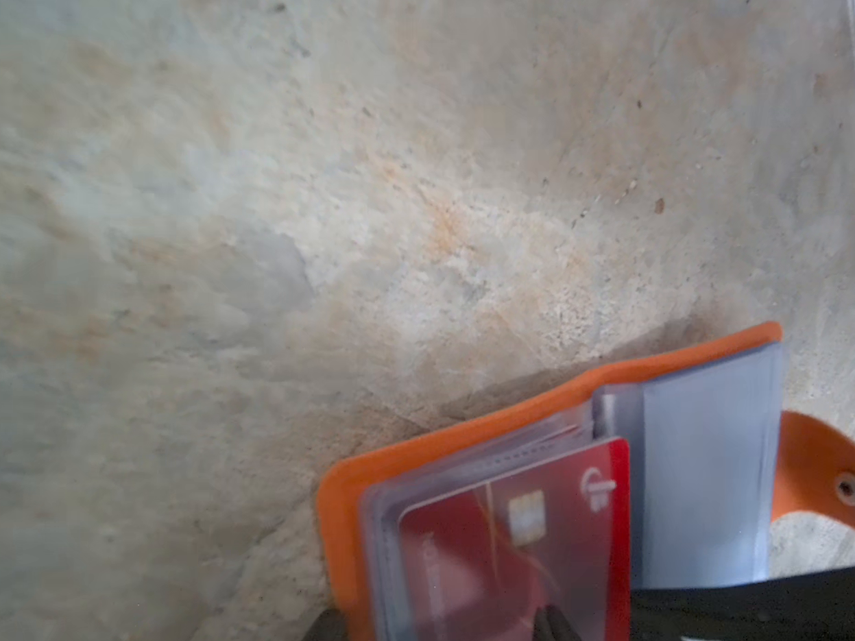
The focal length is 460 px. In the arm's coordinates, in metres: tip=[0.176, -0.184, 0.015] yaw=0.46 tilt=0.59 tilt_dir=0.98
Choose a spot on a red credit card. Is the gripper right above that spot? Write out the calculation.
Red credit card: at (523, 542)
Where the gripper would land: (433, 634)
Offset right in the picture ≈ 0.020 m
Offset up in the picture ≈ 0.016 m
Picture right, in the arm's axes = (cos(yaw), sin(yaw)) = (cos(0.46), sin(0.46)) = (0.896, 0.444)
Picture up, in the arm's axes = (-sin(yaw), cos(yaw)) = (-0.444, 0.896)
Move = offset right * picture right + offset up * picture up = 0.020 * (0.896, 0.444) + 0.016 * (-0.444, 0.896) = (0.011, 0.023) m
Goal = tip + move = (0.176, -0.184) + (0.011, 0.023) = (0.187, -0.161) m
Length of the move = sqrt(0.011^2 + 0.023^2) = 0.025 m
Lined up (within 0.02 m)? 0.025 >= 0.02, so no
